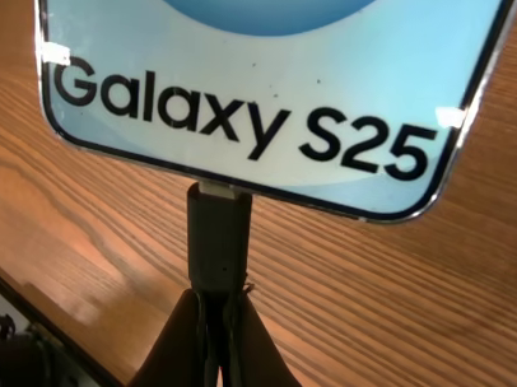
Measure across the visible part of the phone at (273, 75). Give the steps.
Physical span ≈ 7.2 cm
Opposite edges: (40, 75), (489, 75)
Span in pixels = 489 − 40 = 449 px
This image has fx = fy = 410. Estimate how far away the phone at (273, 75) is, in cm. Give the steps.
Distance from the camera = focal length × physical span / span in pixels = 410 × 7.2 / 449 = 6.6 cm
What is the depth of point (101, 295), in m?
0.423
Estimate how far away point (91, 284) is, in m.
0.431
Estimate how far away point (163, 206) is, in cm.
40.4
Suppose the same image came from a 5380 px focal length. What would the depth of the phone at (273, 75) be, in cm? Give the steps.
Distance from the camera = focal length × physical span / span in pixels = 5380 × 7.2 / 449 = 86.3 cm
